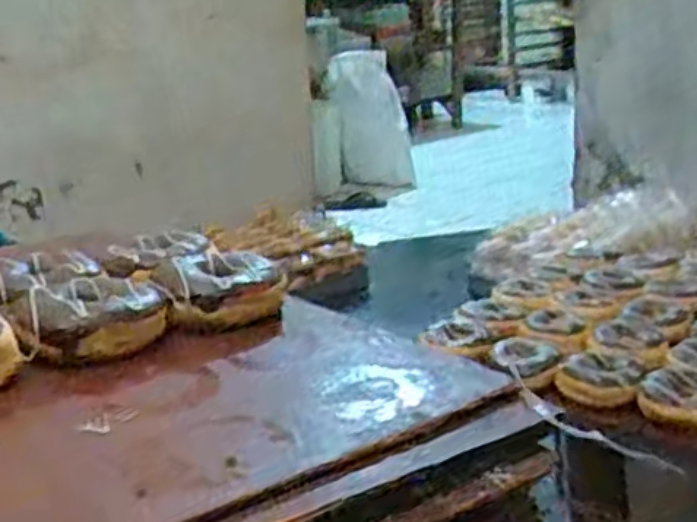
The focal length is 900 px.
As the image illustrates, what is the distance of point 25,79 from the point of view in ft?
6.825

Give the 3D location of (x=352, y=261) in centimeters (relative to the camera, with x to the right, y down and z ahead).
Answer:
(1.1, 0.0, 240.7)

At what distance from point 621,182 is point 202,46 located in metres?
1.256

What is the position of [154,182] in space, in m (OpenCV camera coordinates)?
(-0.526, -0.213, 2.407)

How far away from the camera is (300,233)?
253.4 centimetres

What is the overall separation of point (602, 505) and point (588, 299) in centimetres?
27.7

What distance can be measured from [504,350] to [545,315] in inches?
5.22

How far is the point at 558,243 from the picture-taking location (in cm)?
237.7

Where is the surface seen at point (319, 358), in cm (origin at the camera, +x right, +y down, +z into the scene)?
(-1.8, 5.9, 54.6)

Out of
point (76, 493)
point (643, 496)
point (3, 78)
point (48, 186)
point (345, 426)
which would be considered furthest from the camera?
point (48, 186)

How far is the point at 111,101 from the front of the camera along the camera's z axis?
2.292 metres

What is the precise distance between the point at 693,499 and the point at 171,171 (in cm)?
172.9

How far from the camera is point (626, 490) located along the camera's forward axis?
1101mm

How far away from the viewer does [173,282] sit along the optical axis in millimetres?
602

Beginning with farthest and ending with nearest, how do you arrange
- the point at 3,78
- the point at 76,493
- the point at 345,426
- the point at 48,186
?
1. the point at 48,186
2. the point at 3,78
3. the point at 345,426
4. the point at 76,493

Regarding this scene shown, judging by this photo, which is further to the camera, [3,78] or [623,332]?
[3,78]

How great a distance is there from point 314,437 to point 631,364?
699mm

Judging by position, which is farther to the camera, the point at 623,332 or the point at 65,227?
the point at 65,227

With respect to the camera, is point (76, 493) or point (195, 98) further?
point (195, 98)

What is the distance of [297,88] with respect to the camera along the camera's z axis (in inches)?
97.67

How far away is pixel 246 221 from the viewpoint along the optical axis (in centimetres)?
252.2

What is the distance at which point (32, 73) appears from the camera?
2083 mm

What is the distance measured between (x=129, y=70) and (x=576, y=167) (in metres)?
1.404
